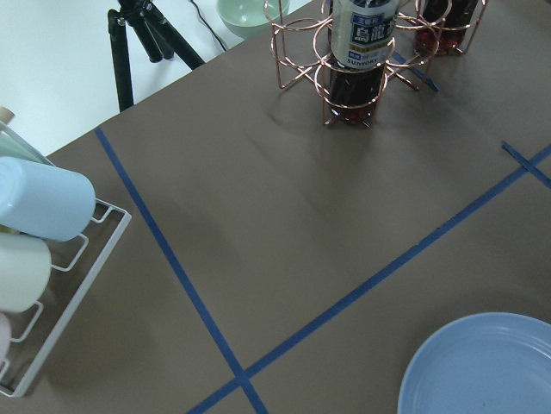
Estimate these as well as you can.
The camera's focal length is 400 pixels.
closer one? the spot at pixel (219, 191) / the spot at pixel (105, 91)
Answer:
spot at pixel (219, 191)
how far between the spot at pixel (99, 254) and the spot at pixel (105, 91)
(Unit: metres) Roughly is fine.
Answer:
0.96
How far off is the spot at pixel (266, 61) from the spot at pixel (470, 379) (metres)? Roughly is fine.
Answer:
0.47
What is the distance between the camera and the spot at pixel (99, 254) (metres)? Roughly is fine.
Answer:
0.48
